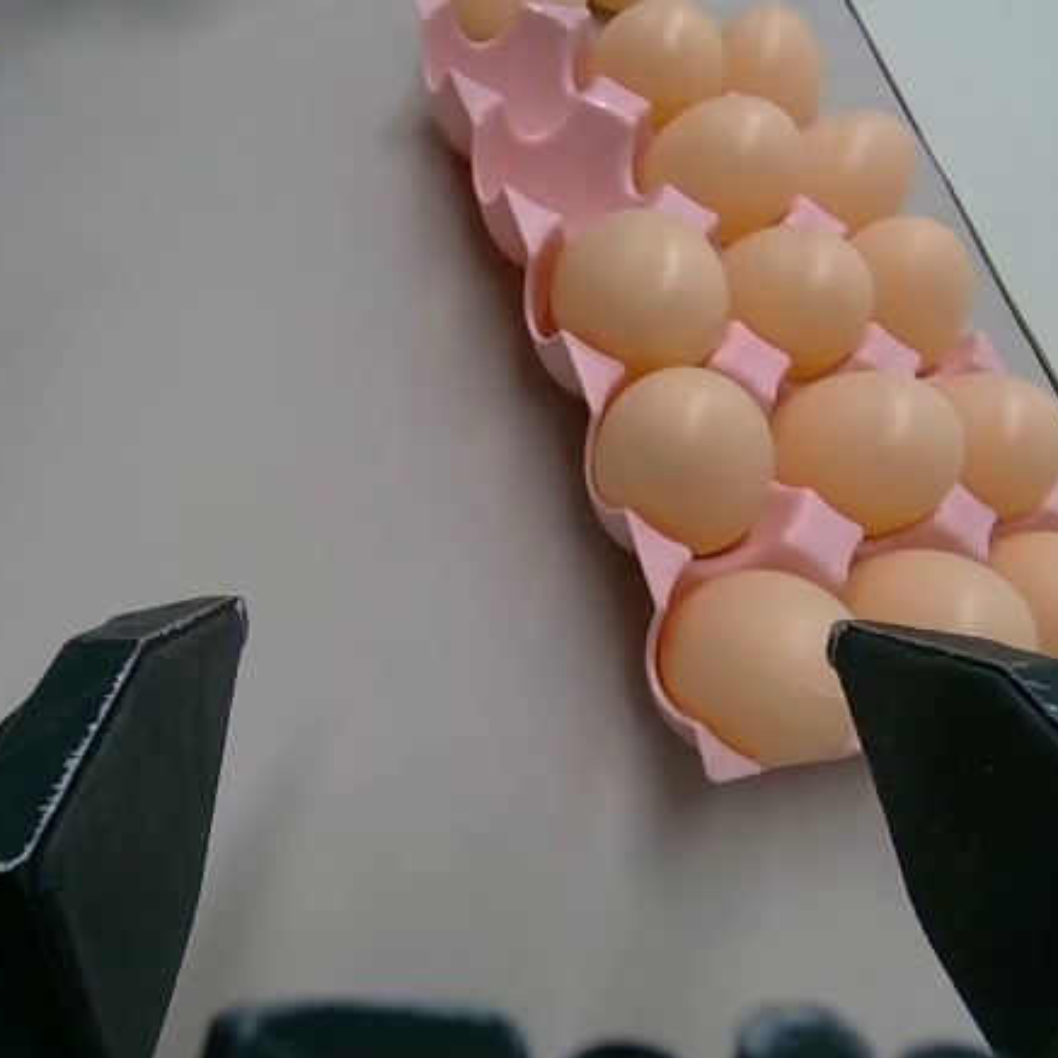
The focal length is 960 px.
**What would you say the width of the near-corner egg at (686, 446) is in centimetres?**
4 cm.

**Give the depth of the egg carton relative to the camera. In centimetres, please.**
26 cm.

